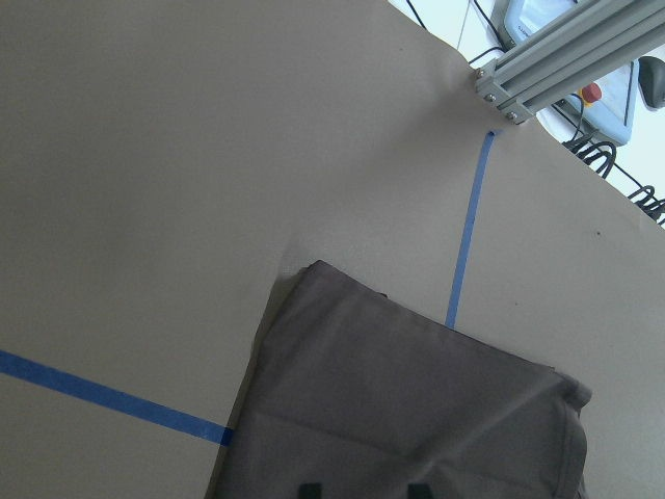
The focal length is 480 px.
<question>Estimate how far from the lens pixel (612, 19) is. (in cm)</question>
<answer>It's roughly 37.9 cm from the lens.</answer>
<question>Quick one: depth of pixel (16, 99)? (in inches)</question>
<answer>10.9 in, roughly.</answer>
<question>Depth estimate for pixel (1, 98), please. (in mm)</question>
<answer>Close to 273 mm.</answer>
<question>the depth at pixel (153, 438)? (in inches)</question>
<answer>Roughly 10.8 in.</answer>
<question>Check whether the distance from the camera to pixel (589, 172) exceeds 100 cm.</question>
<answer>No.</answer>
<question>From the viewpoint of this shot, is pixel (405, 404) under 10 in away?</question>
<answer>No.</answer>
